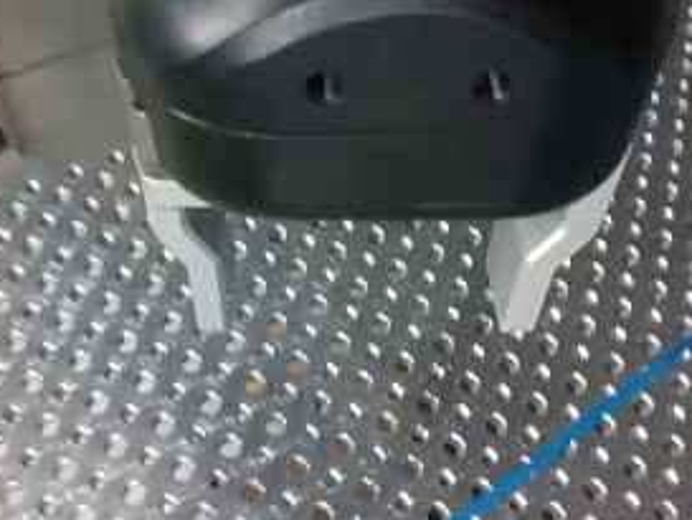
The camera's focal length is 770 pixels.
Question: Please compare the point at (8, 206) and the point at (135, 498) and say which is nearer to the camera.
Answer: The point at (135, 498).

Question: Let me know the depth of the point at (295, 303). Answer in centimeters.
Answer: 33.2 cm.

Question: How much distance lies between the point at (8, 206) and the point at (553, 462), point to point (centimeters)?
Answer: 25.8 cm.

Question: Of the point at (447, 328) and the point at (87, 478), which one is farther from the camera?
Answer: The point at (447, 328).

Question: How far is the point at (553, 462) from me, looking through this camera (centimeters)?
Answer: 30.9 cm.

